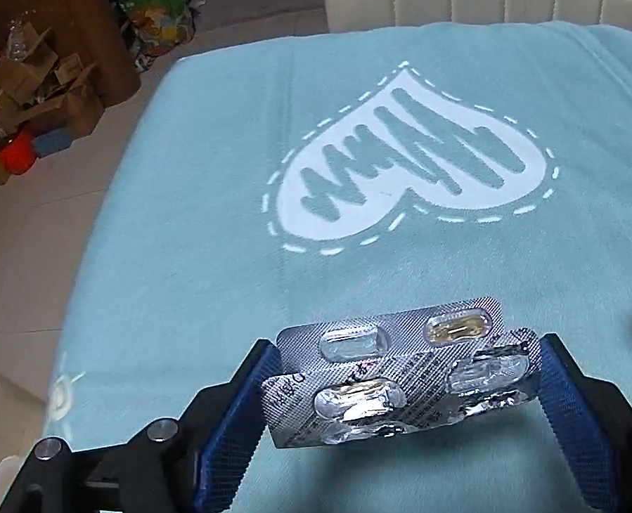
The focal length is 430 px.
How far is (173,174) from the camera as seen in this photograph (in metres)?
0.272

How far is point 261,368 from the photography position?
0.356 ft

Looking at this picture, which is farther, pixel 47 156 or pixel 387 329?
pixel 47 156

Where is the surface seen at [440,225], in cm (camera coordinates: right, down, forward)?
(6.2, -1.5, 20.9)

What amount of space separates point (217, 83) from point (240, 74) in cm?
2.1

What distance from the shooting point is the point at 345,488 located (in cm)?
15.0

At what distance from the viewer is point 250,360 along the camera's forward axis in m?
0.110

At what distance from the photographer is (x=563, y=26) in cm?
30.6

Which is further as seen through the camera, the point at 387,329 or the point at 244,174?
the point at 244,174

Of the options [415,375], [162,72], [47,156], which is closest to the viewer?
[415,375]

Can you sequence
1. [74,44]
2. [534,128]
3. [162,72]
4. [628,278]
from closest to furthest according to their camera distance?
[628,278]
[534,128]
[74,44]
[162,72]

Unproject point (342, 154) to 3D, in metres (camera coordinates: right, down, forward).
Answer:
(0.015, -0.060, 0.251)

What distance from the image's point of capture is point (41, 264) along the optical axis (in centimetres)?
137.9

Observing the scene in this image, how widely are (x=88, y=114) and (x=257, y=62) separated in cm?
184.0

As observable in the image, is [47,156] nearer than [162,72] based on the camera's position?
Yes

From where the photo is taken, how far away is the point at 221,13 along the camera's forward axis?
232.1cm

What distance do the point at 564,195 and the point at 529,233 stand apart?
37mm

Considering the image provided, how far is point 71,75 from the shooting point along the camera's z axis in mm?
1643

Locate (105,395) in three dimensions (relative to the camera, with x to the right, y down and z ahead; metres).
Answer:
(-0.109, 0.069, 0.192)

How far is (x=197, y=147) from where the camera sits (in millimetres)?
283

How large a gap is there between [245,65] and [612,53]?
0.319 meters

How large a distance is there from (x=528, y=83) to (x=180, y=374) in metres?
0.288

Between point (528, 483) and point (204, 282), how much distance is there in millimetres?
175
